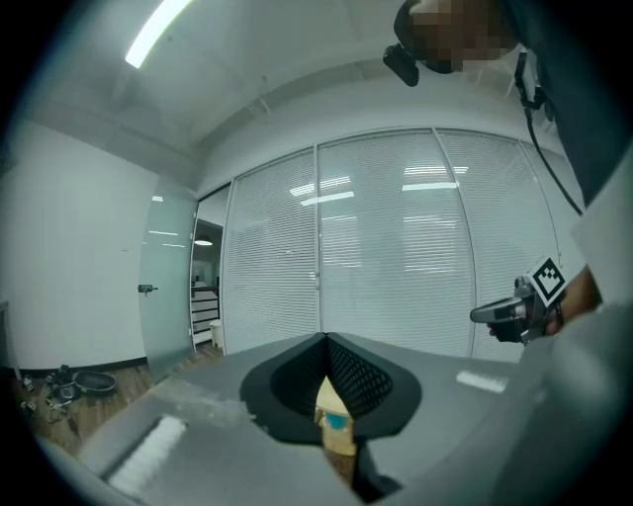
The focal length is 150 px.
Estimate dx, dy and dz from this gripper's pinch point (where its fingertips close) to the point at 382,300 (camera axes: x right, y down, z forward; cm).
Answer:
(40.7, 26.9, 79.1)

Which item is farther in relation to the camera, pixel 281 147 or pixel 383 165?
pixel 281 147

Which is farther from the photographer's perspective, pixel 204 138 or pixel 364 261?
pixel 204 138

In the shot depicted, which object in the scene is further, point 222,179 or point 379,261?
point 222,179

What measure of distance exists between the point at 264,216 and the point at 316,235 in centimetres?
58.4

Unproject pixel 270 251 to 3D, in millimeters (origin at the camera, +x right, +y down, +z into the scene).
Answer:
(-421, 0, 1275)

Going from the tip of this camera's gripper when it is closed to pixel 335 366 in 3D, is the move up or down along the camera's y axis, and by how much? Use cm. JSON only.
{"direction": "down", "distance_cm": 2.3}

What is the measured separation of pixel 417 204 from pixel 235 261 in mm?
1677

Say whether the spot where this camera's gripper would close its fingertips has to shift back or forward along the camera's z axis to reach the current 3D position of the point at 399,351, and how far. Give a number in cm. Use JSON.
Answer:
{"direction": "back", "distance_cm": 4.1}

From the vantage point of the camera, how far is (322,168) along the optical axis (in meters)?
1.154

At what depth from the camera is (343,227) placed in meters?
1.049

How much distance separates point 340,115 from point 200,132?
2.137 meters

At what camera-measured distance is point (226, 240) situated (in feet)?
4.981

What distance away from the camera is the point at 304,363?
0.244ft

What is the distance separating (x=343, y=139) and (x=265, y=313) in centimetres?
166.1

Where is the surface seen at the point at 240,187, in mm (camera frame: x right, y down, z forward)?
(-891, -740, 1526)

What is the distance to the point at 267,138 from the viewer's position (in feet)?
4.622

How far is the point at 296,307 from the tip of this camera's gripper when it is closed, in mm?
1109

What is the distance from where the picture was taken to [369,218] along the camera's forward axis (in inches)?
38.81

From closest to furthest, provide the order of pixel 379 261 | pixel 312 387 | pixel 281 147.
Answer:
pixel 312 387, pixel 379 261, pixel 281 147

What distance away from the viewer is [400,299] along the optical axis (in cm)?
85.9

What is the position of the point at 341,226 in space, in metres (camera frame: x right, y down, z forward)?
(0.167, -0.178, 1.055)

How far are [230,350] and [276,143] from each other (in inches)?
92.42

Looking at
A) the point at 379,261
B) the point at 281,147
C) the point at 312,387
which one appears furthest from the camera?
the point at 281,147

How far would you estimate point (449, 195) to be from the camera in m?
0.786

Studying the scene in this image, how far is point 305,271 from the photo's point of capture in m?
1.135

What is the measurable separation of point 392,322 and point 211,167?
2.892m
